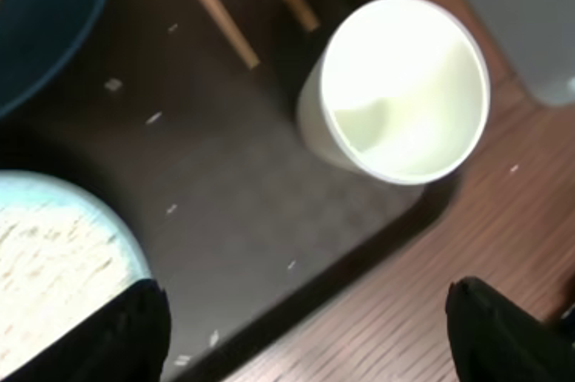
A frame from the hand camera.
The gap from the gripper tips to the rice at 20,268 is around 7.4 in.
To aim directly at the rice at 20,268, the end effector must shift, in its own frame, down.
